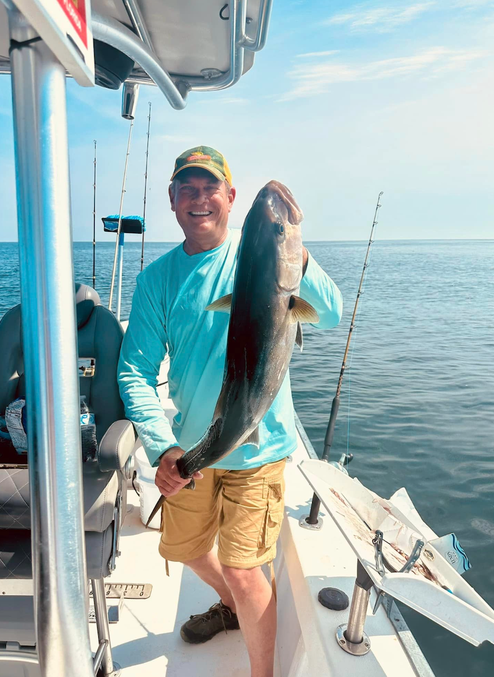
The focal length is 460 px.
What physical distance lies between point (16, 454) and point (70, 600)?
7.82 feet

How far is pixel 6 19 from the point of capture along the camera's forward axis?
53.7 inches

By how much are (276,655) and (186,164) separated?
8.46 ft

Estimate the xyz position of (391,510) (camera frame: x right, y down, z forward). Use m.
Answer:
(0.64, 0.76, 2.05)

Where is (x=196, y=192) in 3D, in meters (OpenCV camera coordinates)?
(-0.22, -0.63, 2.01)

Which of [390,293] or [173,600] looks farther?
[390,293]

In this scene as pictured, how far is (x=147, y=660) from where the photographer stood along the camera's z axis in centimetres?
247

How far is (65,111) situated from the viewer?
0.65 meters

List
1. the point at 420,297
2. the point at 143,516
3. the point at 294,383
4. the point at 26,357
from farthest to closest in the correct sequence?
the point at 420,297 → the point at 294,383 → the point at 143,516 → the point at 26,357

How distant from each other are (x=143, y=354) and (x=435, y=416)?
7.41m

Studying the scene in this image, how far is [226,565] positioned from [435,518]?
4260 millimetres

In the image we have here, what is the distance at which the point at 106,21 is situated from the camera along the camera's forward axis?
93 cm

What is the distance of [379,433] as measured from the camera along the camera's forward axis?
7723 millimetres

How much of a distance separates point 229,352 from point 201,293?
0.74 metres

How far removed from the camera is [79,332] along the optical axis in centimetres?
287

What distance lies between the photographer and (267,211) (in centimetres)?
128

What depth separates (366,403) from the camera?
8992mm

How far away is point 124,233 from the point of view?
15.4ft

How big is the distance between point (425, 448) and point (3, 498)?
6456 mm

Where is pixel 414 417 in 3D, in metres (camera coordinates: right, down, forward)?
(3.02, 1.41, 8.30)

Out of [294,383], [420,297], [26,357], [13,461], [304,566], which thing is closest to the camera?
[26,357]

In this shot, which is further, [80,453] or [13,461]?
[13,461]
